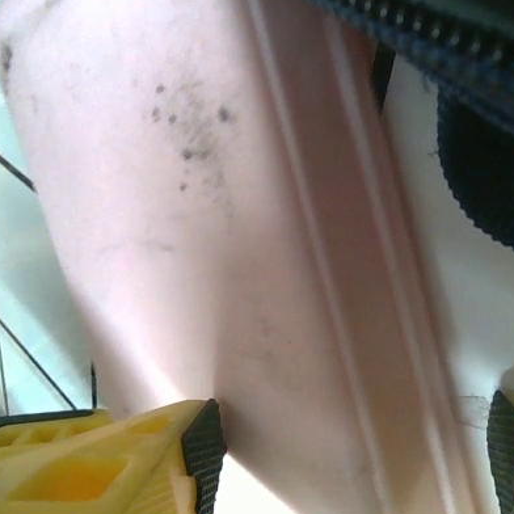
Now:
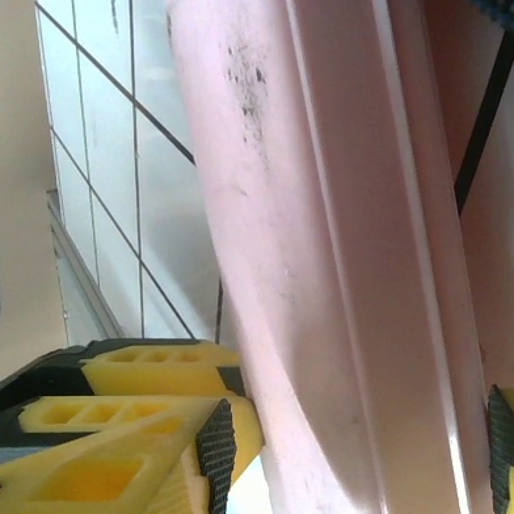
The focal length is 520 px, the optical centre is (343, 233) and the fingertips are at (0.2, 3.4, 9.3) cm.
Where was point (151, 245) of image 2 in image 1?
[8, 296]
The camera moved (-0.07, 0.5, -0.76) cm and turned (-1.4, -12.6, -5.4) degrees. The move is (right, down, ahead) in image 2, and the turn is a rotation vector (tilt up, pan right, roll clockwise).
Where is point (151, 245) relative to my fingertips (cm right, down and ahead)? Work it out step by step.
Same point in image 1: (8, 296)
Lens distortion: small
Corrected for the turn = (8, 296) rotated by (1.4, 12.6, 5.4) degrees = (149, 254)
Disparity in y = 254 - 245 = 9 px, too small to triangulate
Estimated depth ≈ 29.2 cm
Right of the camera = (x - centre x) * depth / focal length = (151 - 343) * 29.2 / 520 = -10.8 cm
Down from the camera = (y - centre y) * depth / focal length = (245 - 233) * 29.2 / 520 = 0.7 cm
From the fingertips = (right, down, depth) - fingertips = (-10.8, 0.7, 29.2) - (0.2, 3.4, 9.3) = (-11.0, -2.7, 19.9) cm
Would closing now pinch that exact spot? no
